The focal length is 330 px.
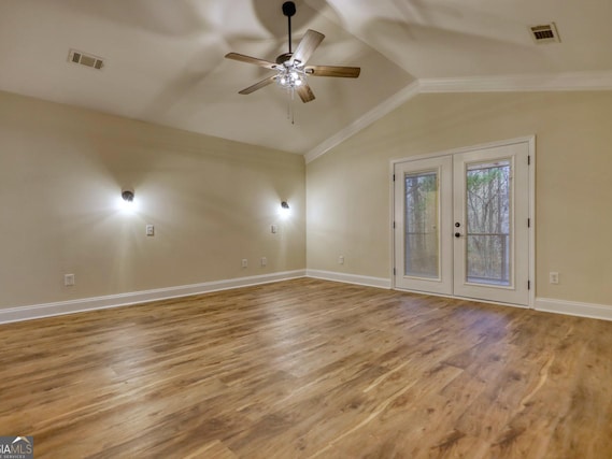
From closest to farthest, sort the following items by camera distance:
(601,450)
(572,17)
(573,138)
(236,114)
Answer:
(601,450), (572,17), (573,138), (236,114)

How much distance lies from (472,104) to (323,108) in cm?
213

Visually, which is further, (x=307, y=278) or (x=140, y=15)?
(x=307, y=278)

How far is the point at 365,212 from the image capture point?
5.69 meters

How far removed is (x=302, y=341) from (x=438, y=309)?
6.53 ft

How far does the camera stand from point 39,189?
150 inches

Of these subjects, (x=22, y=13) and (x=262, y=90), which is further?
(x=262, y=90)

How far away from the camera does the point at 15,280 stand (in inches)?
145

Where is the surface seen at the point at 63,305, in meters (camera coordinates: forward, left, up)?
(3.98, 2.92, -0.92)

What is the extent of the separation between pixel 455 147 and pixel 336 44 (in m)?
2.18

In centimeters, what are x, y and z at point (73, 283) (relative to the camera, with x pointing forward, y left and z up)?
(405, 286, -66)

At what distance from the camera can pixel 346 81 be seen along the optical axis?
4534 millimetres

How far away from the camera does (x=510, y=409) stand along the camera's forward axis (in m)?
1.87

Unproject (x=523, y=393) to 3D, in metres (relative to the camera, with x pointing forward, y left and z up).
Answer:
(2.03, -1.36, -1.03)

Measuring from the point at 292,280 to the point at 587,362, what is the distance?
4.54 metres

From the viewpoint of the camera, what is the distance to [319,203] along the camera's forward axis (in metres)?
6.45

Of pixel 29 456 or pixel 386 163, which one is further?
pixel 386 163

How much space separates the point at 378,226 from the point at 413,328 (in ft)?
7.95

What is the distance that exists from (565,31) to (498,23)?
23.4 inches

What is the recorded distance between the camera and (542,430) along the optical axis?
5.48 feet

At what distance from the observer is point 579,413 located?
5.97 ft

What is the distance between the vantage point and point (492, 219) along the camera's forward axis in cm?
431

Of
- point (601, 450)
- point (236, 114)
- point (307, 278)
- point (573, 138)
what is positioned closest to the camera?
point (601, 450)
